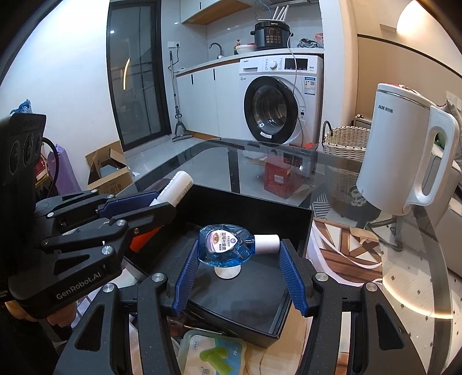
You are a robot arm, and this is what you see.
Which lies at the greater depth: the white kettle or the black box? The white kettle.
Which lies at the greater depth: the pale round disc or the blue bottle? The pale round disc.
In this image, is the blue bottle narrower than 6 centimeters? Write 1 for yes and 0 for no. 1
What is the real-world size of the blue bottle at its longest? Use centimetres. 5.4 centimeters.
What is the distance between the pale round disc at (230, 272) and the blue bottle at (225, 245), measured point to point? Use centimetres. 9.0 centimeters.
